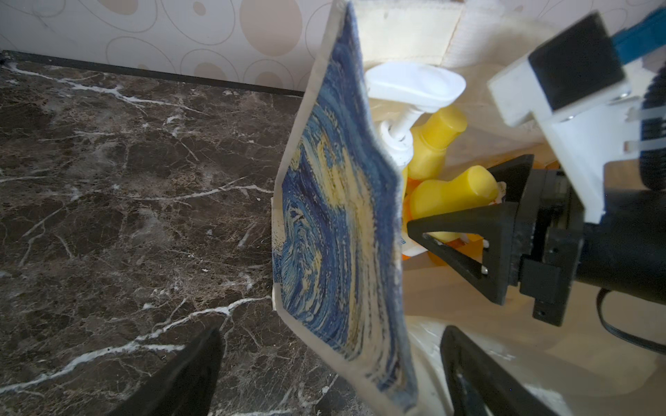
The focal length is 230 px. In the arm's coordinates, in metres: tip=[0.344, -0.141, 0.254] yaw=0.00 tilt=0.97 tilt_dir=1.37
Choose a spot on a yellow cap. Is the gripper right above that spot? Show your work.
Yellow cap: pixel (445, 124)
Where the gripper would land: (279, 337)
Gap right in the picture ≈ 0.096 m
Gap up in the picture ≈ 0.139 m
Picture right, in the arm's axes = (cos(yaw), sin(yaw)) = (cos(0.00), sin(0.00)) = (1.000, 0.000)
Picture up, in the arm's axes = (-sin(yaw), cos(yaw)) = (0.000, 1.000)
Move = gap right × picture right + gap up × picture up = 0.096 × (1.000, 0.000) + 0.139 × (0.000, 1.000) = (0.096, 0.139) m
New position = tip + move = (0.344, -0.141) + (0.096, 0.139) = (0.440, -0.002) m
Length of the move = √(0.096² + 0.139²) = 0.169 m
Lined up (within 0.02 m)? 0.169 ≥ 0.02, so no
